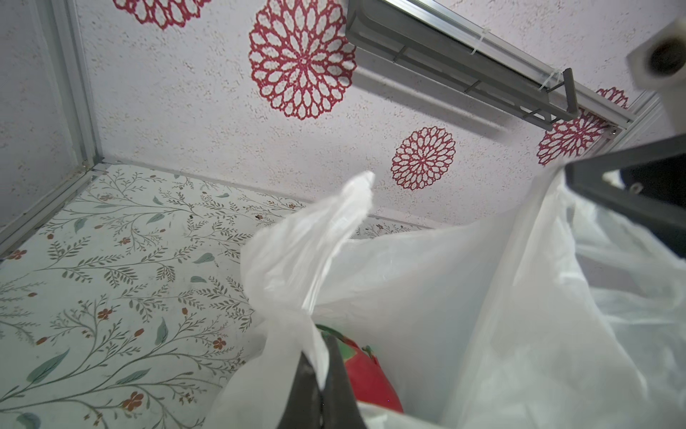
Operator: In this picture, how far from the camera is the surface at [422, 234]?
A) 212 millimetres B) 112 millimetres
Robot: A) 212 millimetres
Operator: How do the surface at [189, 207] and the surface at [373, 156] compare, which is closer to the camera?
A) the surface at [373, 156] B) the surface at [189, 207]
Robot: B) the surface at [189, 207]
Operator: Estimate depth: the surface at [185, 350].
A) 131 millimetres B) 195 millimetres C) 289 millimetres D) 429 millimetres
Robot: C) 289 millimetres
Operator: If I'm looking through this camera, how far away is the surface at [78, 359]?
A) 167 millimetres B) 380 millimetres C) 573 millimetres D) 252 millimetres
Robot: D) 252 millimetres
